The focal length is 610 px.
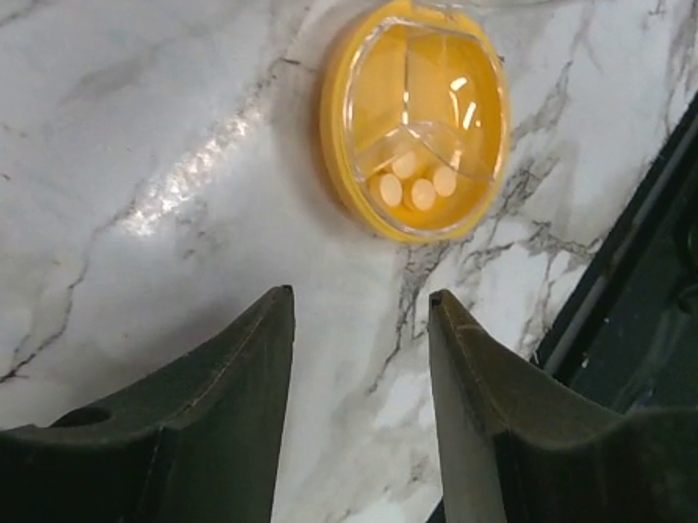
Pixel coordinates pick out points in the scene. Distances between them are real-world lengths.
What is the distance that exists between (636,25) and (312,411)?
0.23 meters

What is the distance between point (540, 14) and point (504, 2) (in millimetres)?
23

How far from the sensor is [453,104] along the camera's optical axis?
0.647 feet

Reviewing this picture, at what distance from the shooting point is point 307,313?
7.23 inches

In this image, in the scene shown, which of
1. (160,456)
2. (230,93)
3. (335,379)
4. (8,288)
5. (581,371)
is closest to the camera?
(160,456)

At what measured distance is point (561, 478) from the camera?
0.146 ft

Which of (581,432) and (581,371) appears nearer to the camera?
(581,432)

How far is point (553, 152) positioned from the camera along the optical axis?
9.77 inches

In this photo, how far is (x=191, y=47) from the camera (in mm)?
152

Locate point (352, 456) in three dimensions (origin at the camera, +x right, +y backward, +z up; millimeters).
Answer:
(1, -202, -63)

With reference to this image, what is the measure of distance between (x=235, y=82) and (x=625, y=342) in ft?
0.79

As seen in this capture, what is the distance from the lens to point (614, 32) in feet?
0.87

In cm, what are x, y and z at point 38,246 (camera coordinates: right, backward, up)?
(-6.8, -13.8, 0.3)

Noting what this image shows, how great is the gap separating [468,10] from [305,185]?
3.57 inches

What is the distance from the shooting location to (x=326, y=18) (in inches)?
6.85

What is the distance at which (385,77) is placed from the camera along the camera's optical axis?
0.18 meters

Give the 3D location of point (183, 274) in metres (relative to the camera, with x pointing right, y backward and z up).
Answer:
(-0.042, -0.159, -0.003)

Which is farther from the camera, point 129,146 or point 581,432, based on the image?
point 129,146

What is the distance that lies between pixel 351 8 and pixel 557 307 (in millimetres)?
157

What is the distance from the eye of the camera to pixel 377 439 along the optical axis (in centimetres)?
20.8

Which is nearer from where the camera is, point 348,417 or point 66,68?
point 66,68

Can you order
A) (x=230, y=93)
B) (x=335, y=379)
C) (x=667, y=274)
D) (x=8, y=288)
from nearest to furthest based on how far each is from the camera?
(x=8, y=288), (x=230, y=93), (x=335, y=379), (x=667, y=274)

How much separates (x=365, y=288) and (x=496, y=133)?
0.07 m
